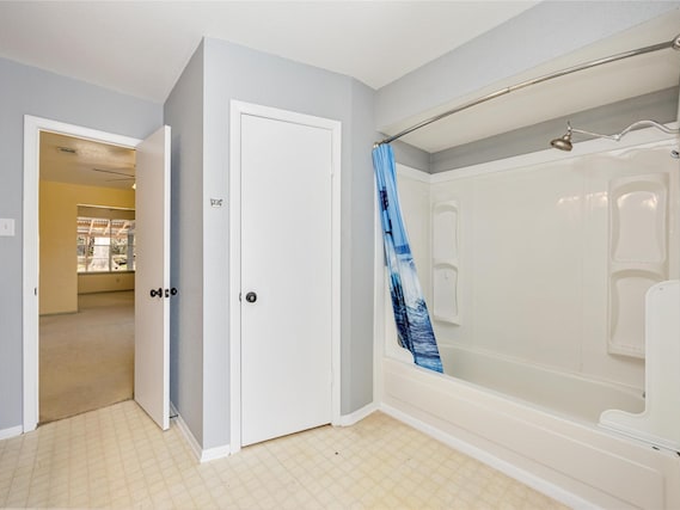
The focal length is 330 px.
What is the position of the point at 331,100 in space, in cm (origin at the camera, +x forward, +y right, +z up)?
(227, -6, 105)

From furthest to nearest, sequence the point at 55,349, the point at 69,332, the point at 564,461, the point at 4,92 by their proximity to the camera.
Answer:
the point at 69,332
the point at 55,349
the point at 4,92
the point at 564,461

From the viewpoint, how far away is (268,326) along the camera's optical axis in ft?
6.74

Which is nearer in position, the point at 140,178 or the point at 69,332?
the point at 140,178

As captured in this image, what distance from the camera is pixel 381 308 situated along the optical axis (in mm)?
2537

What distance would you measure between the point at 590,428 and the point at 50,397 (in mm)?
3582

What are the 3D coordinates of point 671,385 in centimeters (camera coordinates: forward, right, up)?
(144, 137, -54)

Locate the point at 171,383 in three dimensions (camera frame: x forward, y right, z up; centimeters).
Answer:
(243, -126, -96)

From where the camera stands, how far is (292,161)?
212cm

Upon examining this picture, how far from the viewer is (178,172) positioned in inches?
88.0

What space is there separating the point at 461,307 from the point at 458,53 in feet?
6.81

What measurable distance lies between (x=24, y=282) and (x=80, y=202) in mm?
4979

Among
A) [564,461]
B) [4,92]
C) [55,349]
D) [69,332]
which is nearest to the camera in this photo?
[564,461]

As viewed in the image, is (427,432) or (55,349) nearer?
(427,432)

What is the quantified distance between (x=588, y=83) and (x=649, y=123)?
0.61 meters

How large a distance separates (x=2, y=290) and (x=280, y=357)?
5.97ft

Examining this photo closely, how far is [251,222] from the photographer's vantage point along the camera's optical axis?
199cm

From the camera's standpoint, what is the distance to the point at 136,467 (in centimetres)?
178

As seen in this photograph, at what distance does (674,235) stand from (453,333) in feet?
5.48

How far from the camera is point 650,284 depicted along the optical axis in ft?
7.21

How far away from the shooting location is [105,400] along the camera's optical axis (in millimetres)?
2526

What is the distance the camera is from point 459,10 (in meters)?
1.70

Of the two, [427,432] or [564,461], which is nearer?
[564,461]
